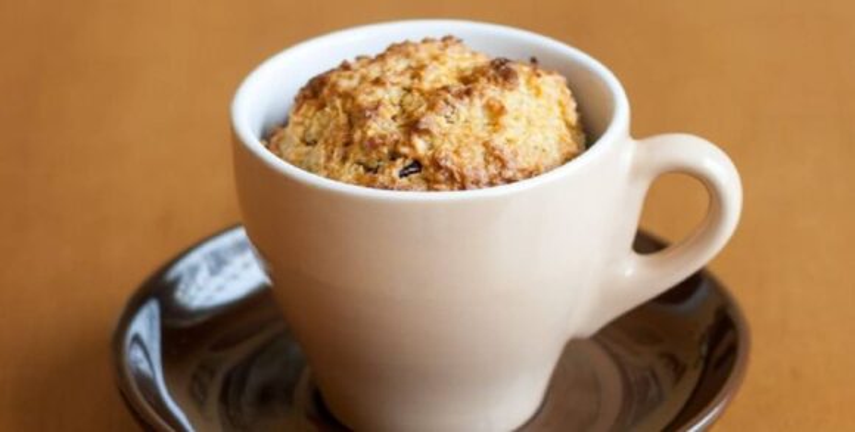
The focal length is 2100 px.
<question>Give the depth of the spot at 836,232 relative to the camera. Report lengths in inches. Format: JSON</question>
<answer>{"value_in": 23.0}</answer>
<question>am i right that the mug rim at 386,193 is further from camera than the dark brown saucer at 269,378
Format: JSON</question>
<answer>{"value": false}</answer>
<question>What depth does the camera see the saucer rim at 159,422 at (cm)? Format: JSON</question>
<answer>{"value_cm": 45.2}</answer>
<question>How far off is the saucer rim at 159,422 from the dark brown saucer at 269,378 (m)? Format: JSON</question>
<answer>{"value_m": 0.048}</answer>
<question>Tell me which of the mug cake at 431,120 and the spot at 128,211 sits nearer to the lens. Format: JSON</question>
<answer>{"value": "mug cake at 431,120"}</answer>
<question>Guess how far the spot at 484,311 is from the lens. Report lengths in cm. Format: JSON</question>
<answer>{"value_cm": 44.9}</answer>
